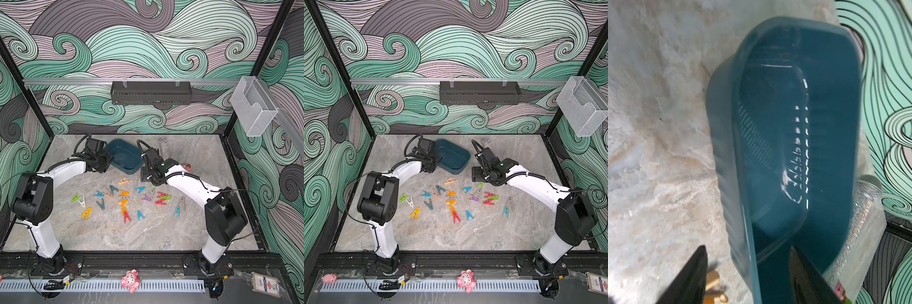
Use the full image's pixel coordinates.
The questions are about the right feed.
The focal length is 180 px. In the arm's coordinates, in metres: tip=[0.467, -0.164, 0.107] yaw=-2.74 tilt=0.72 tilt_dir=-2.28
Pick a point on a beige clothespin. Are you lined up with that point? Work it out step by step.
Beige clothespin: pixel (713, 280)
Where the gripper would land if lowered vertically: (692, 197)
Gap right in the image ≈ 0.016 m
Gap up in the image ≈ -0.090 m
Image right, in the arm's axes = (cos(yaw), sin(yaw)) = (cos(-2.74), sin(-2.74)) = (-0.920, -0.391)
Image up, in the arm's axes = (-sin(yaw), cos(yaw)) = (0.391, -0.920)
Move = gap right · image right + gap up · image up = 0.016 · (-0.920, -0.391) + (-0.090) · (0.391, -0.920) = (-0.050, 0.077) m
Target = tip + move = (0.467, -0.164) + (-0.050, 0.077) = (0.417, -0.087) m
Distance to move = √((-0.050)² + 0.077²) = 0.092 m
Lined up (within 0.02 m)? 0.092 ≥ 0.02, so no
